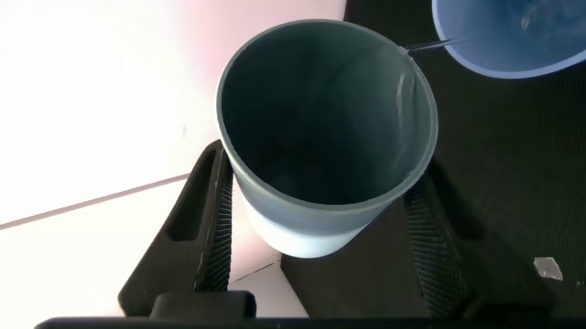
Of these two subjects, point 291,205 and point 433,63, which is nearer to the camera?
point 291,205

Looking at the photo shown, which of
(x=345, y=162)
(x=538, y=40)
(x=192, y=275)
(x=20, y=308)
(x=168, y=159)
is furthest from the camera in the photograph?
(x=20, y=308)

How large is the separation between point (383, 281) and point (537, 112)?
0.275m

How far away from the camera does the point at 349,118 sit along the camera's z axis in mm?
136

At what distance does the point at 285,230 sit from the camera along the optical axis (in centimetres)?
10.2

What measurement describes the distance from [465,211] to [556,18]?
169 mm

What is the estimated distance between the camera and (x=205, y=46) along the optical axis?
0.285 m

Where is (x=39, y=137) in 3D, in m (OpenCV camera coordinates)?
(-0.236, -0.025, 0.279)

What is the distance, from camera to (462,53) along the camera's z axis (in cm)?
14.4

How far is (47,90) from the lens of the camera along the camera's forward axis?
0.835 ft

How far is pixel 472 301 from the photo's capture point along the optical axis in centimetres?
6.9

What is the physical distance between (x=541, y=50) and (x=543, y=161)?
7.4 centimetres

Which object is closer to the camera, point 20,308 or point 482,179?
point 482,179

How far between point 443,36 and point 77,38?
26.7 cm

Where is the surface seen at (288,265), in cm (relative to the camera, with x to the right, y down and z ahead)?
(0.4, 23.6, 68.1)

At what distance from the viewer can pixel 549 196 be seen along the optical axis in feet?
0.659

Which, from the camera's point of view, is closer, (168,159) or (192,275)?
(192,275)

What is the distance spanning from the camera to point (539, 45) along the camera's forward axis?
7.08 inches

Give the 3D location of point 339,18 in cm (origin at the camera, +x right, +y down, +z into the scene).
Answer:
(5.8, -16.2, 32.9)

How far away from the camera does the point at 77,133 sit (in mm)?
292

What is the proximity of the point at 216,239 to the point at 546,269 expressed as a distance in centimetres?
25.3

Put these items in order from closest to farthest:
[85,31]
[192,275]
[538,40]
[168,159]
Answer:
[192,275], [538,40], [85,31], [168,159]

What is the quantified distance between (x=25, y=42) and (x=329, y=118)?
0.248 m
